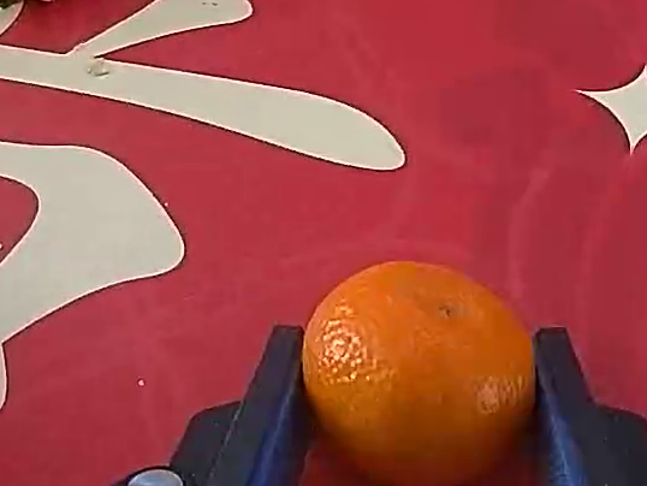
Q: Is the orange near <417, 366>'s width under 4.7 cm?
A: Yes
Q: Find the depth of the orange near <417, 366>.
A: Estimated at 0.100 m.
